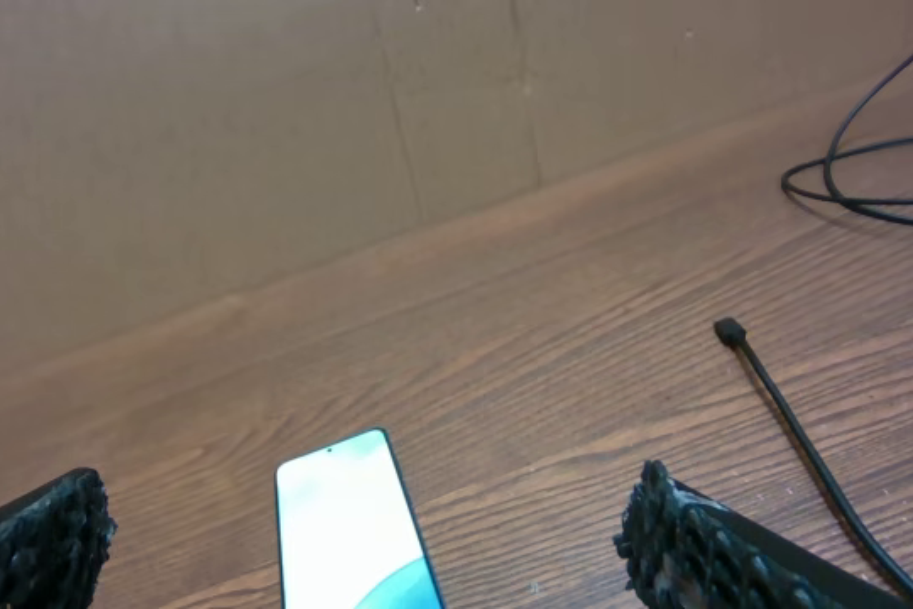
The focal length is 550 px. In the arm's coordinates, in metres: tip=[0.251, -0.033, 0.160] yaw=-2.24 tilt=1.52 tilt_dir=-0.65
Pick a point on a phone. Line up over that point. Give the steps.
Phone: at (350, 543)
Where the gripper would land: below the image
Offset right in the image: about -0.057 m
Offset up in the image: about 0.121 m
Image right, in the arm's axes = (cos(yaw), sin(yaw)) = (cos(-2.24), sin(-2.24)) = (-0.620, -0.784)
Image up, in the arm's axes = (-sin(yaw), cos(yaw)) = (0.784, -0.620)
Move = offset right * image right + offset up * image up = -0.057 * (-0.620, -0.784) + 0.121 * (0.784, -0.620) = (0.130, -0.030) m
Goal = tip + move = (0.251, -0.033) + (0.130, -0.030) = (0.381, -0.063) m
Length of the move = sqrt(0.130^2 + (-0.030)^2) = 0.133 m
Lined up to begin with (within 0.02 m)? 0.133 >= 0.02, so no
